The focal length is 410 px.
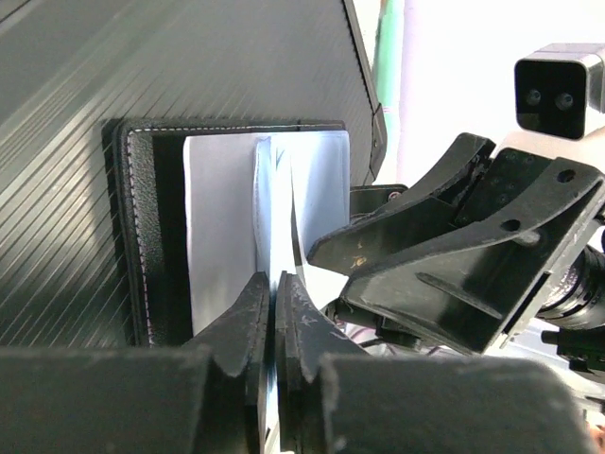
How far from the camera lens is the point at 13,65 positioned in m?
0.093

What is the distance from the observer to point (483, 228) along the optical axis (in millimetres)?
187

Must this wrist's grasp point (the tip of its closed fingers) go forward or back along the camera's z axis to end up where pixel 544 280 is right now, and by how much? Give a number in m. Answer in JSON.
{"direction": "forward", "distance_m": 0.048}

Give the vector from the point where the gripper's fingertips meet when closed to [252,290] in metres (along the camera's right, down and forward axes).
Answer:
(-0.005, -0.002, -0.031)

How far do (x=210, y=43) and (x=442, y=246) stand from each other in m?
0.127

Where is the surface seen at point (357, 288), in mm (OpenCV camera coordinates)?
(24, 27, 178)

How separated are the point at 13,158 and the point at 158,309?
6.1 cm

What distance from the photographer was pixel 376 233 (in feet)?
0.710

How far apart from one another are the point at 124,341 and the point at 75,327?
0.060 ft

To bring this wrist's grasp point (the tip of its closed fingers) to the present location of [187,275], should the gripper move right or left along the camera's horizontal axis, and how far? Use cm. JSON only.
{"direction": "left", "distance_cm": 2.8}

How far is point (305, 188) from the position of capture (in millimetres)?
176

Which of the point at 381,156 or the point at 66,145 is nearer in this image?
the point at 66,145

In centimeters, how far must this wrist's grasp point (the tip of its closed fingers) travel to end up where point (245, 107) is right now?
7.2

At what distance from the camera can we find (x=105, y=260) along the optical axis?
0.115 m

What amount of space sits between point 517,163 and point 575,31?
0.548 metres

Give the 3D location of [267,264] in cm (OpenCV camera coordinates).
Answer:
(-1.3, 1.3, 14.6)

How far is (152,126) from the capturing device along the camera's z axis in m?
0.122

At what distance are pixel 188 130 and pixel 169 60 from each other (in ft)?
0.076

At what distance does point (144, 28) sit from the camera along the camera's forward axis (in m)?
0.119

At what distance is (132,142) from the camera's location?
0.379 ft

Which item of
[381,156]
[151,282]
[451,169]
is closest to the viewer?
[151,282]

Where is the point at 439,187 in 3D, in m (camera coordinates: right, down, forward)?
(0.074, -0.021, 0.226)

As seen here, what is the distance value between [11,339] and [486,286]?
193 millimetres

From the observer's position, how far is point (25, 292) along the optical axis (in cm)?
9.6

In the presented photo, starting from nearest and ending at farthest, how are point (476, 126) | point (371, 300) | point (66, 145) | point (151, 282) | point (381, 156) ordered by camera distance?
point (66, 145) < point (151, 282) < point (371, 300) < point (381, 156) < point (476, 126)

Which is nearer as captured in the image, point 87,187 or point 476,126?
point 87,187

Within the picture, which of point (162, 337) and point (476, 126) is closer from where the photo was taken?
point (162, 337)
